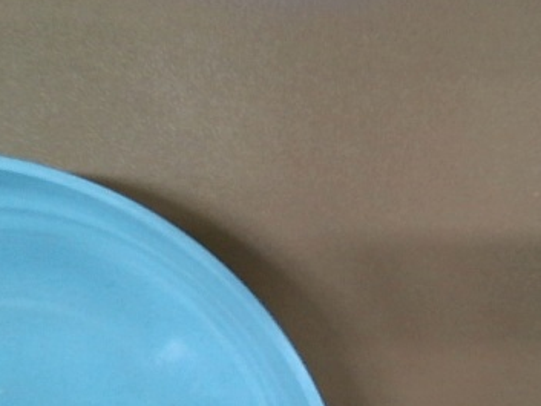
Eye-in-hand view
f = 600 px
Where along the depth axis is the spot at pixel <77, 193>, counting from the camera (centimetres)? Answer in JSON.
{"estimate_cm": 16.0}
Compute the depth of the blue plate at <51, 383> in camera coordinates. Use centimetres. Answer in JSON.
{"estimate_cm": 17.5}
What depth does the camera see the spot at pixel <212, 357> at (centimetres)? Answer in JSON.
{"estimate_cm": 16.5}
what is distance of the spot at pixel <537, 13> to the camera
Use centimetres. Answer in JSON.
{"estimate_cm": 15.5}
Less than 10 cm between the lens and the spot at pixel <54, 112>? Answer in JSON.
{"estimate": false}
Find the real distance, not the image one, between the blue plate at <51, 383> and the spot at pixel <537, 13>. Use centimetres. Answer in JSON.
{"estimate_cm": 17.0}
